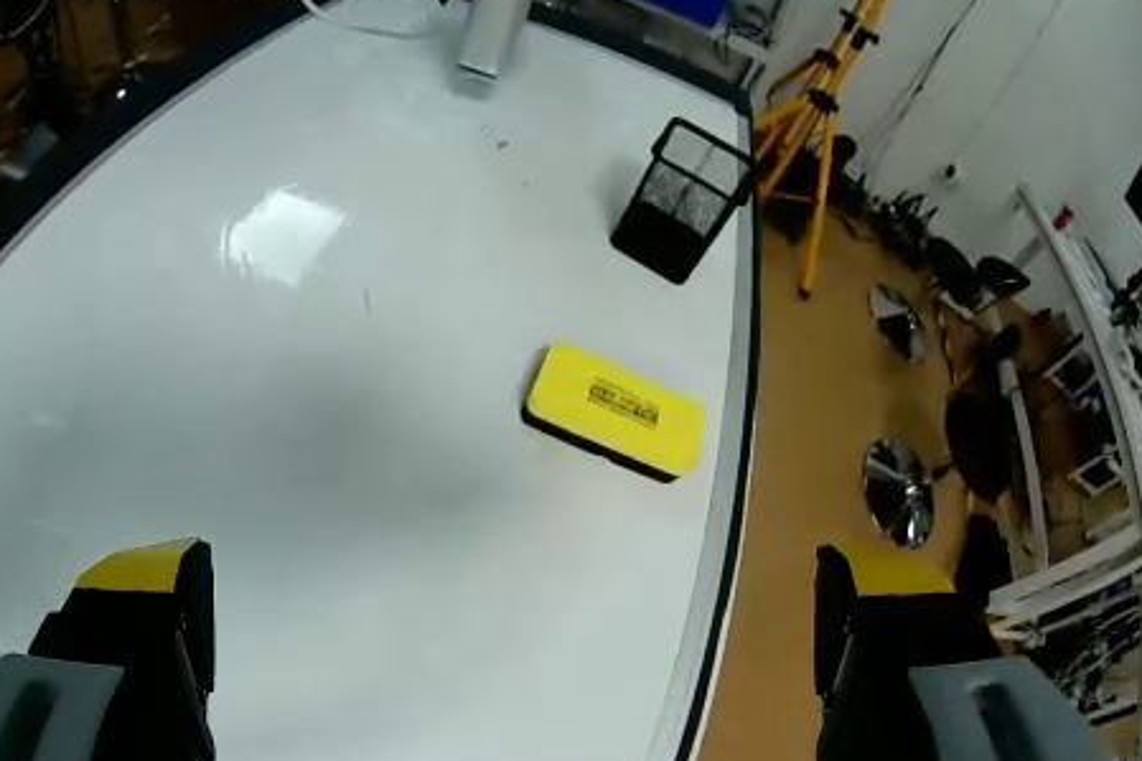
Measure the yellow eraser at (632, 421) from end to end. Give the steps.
Physical size ~ 10.9 cm
Edge pixels: (537, 379), (698, 451)
Size in the image = sqrt((698 - 537)**2 + (451 - 379)**2) = 176 px
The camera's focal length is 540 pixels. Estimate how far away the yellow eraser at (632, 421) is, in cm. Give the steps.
Distance = focal length * physical size / size in the image = 540 * 10.9 / 176 = 33.4 cm
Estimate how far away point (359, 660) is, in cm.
22.0
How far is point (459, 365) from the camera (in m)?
0.336
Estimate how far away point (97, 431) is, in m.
0.247
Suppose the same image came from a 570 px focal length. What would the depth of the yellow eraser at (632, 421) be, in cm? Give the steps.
Distance = focal length * physical size / size in the image = 570 * 10.9 / 176 = 35.3 cm
